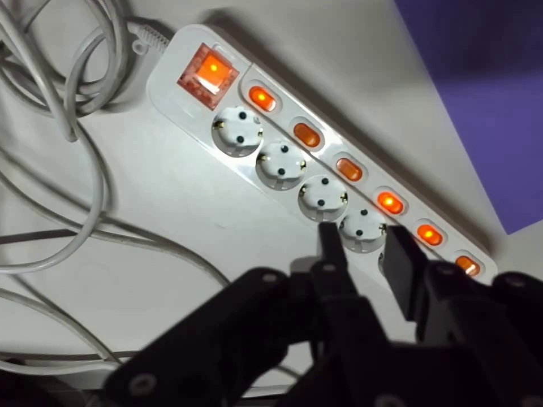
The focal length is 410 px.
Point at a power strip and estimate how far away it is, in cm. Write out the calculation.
Position in the image: (265, 134)
Endpoints: (289, 211), (347, 140)
Span in pixels = √((347 - 289)² + (211 - 140)²) = 92 px
Real span ≈ 7.2 cm
Distance = focal length · real span / span in pixels = 410 · 7.2 / 92 = 32.1 cm
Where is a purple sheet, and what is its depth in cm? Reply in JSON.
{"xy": [537, 63], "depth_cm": 30.9}
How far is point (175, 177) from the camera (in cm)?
37.4
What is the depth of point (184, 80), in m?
0.302
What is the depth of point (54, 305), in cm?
44.1
